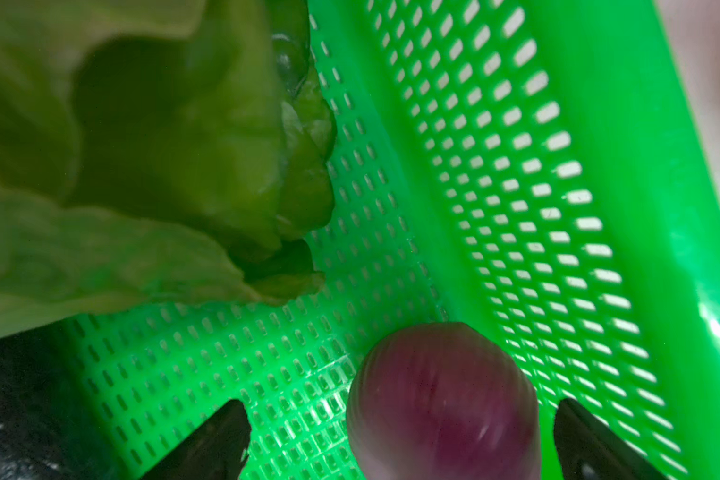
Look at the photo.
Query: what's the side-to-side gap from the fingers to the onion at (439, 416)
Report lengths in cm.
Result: right by 1.2
